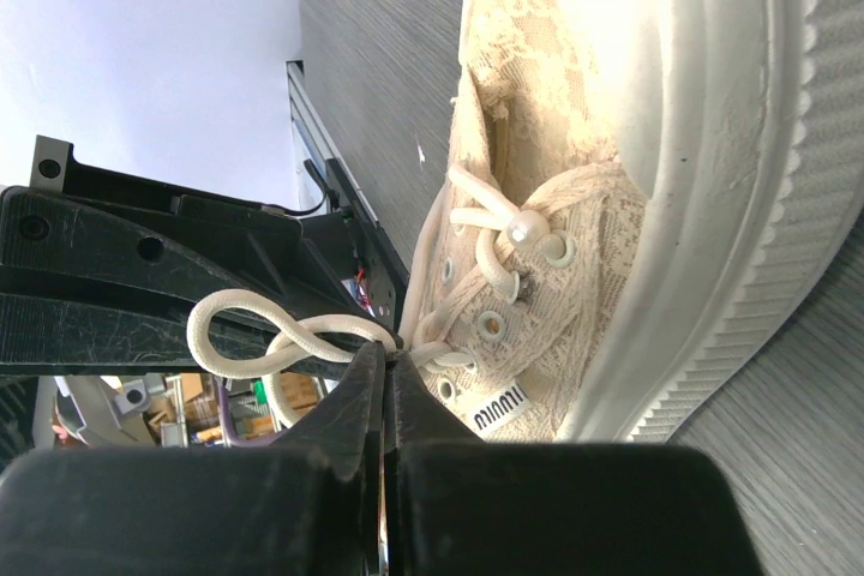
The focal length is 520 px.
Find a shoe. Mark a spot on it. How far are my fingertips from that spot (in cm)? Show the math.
Where the fingertips would meet: pixel (385, 357), depth ≈ 14.9 cm
Shoe: pixel (672, 125), depth ≈ 8.8 cm
Ahead = object depth - fingertip depth = 8.8 - 14.9 = -6.1 cm
Right of the fingertips ≈ 5.0 cm
Down from the fingertips ≈ -4.7 cm
Distance = √(ahead² + right² + down²) = √((-6.1)² + 5.0² + (-4.7)²) = 9.2 cm
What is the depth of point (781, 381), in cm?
12.5
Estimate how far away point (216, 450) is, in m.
0.035
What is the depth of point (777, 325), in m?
0.120
